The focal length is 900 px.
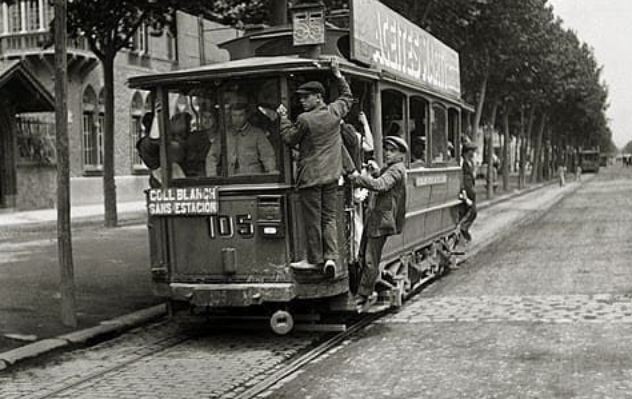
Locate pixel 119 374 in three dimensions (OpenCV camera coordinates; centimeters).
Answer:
(-175, 155, 801)

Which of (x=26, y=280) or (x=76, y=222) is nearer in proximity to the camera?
(x=26, y=280)

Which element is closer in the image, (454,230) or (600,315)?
(600,315)

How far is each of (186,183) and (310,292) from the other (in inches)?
67.3

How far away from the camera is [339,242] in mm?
9199

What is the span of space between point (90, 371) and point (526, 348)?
400cm

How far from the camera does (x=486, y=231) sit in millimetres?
23448

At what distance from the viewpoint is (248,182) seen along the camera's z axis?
29.9 ft

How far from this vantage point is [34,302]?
11404 millimetres

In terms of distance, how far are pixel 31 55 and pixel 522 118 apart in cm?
3141

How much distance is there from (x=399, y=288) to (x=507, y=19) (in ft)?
62.6

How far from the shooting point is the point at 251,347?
9158 mm

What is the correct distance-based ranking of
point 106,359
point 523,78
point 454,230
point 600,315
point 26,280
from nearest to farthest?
point 106,359, point 600,315, point 26,280, point 454,230, point 523,78

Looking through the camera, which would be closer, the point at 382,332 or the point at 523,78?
the point at 382,332

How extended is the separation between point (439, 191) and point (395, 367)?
6313mm

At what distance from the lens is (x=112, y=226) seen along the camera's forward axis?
23.4 m

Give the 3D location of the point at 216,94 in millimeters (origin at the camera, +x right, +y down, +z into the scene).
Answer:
(-1019, -1083, 9221)

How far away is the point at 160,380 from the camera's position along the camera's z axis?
303 inches

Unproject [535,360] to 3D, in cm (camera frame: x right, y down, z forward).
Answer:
(188, 139, 811)

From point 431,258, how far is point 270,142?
544 centimetres

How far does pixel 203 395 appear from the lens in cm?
715

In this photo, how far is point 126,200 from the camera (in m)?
38.7

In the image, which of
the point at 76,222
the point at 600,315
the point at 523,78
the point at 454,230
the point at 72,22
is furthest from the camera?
the point at 523,78
